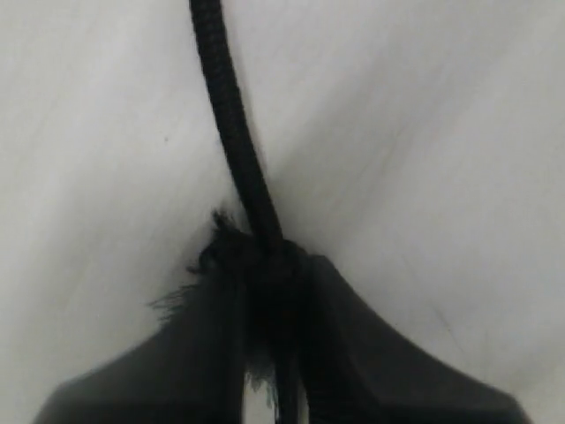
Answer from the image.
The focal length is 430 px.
(1) Which one is farther, camera-wise: the point at 126,51 or the point at 80,336?
Solution: point at 80,336
(2) How far is the point at 126,51 away from the point at 80,336, in millimeters? Just the number.
Solution: 85
(3) how far between the point at 52,207 and the point at 539,112
Give it in millimeters. Just the number.
Solution: 125
(4) Checking: how far is the point at 359,281 from my camera right now, in millimeters? Just the number.
Solution: 119
